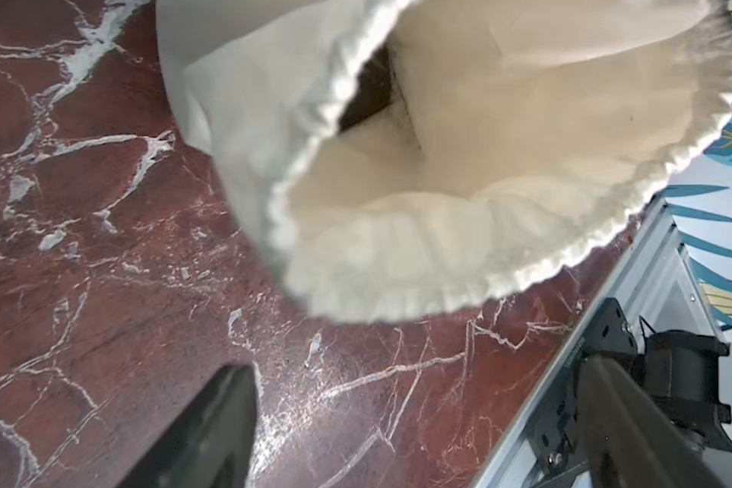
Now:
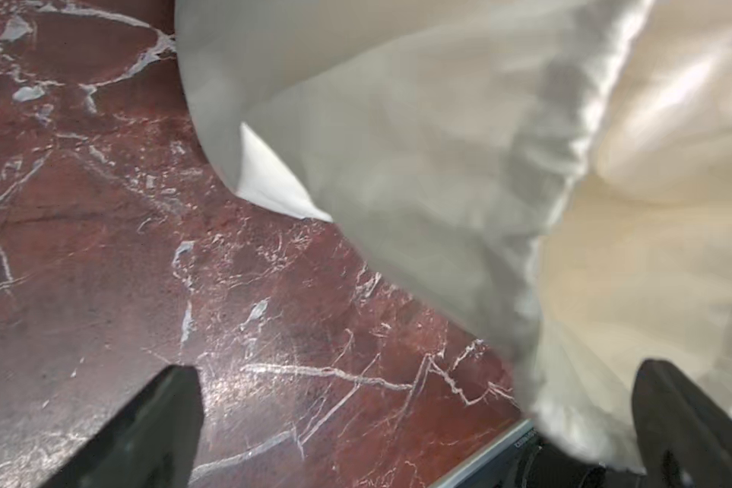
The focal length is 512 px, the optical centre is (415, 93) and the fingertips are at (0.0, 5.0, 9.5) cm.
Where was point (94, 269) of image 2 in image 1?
[164, 367]
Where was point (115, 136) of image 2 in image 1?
[140, 246]
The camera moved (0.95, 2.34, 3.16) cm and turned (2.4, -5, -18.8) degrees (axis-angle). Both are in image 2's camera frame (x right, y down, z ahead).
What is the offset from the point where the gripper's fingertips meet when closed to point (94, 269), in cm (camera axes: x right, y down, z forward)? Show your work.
Same point in image 1: (164, 367)
Lens distortion: small, but non-square pixels can throw off triangulation
Depth by eye ~ 28.1 cm
Right of the camera ~ -17.7 cm
Down from the camera ~ 9.1 cm
Offset = (right, down, depth) - fingertips = (-17.7, 9.1, 28.1) - (0.0, 5.0, 9.5) = (-17.7, 4.1, 18.6) cm
Is that point where the fingertips would close? no
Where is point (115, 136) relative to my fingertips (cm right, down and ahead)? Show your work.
Same point in image 1: (140, 246)
Lens distortion: small, but non-square pixels can throw off triangulation
Depth by eye ~ 29.2 cm
Right of the camera ~ -17.2 cm
Down from the camera ~ 2.3 cm
Offset = (right, down, depth) - fingertips = (-17.2, 2.3, 29.2) - (0.0, 5.0, 9.5) = (-17.2, -2.7, 19.7) cm
Is that point where the fingertips would close? no
